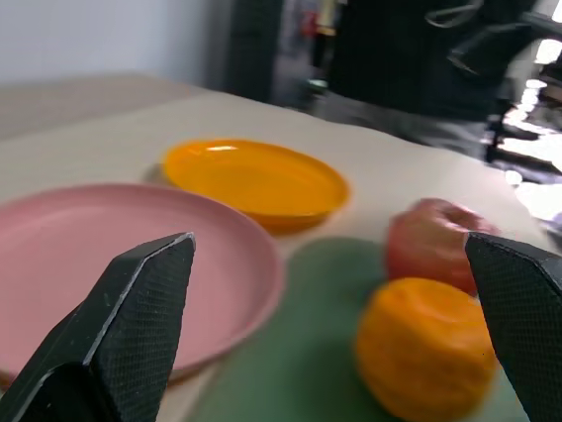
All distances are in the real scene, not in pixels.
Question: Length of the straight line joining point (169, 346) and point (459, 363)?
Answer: 13.2 cm

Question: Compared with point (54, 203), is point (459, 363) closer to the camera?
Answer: Yes

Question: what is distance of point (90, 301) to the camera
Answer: 6.6 cm

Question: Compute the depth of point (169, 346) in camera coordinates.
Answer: 8.5 cm

